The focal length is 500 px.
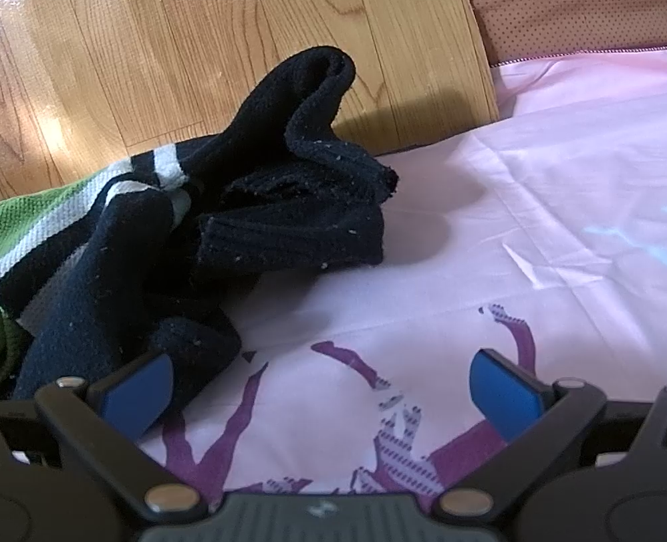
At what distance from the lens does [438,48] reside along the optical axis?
1.282 ft

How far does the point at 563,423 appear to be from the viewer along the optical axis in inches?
2.94

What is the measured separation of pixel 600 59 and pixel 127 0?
48.1 cm

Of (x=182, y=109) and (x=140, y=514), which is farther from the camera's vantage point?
(x=182, y=109)

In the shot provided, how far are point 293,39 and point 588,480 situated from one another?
1.481 feet

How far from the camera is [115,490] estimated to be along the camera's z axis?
59mm

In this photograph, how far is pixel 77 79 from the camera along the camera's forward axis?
18.73 inches

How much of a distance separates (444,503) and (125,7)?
1.821 feet

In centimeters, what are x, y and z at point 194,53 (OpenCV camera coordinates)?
(-14.3, -22.2, 45.9)

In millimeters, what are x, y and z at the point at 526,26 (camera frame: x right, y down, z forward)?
(167, -209, 367)

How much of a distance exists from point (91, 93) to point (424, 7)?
36.9cm

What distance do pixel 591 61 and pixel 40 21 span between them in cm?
58.0

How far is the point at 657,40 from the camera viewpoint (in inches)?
14.43

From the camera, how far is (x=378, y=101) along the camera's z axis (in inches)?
16.93

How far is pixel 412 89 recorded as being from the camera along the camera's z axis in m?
0.41

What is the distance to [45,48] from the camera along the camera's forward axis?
0.45 metres

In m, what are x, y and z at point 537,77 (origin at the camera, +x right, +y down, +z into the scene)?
(0.174, -0.163, 0.373)

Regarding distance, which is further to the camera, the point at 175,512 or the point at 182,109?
the point at 182,109

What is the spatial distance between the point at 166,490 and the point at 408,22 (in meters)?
0.42

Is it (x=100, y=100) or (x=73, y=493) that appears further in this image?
(x=100, y=100)

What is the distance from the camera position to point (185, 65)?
0.47 meters
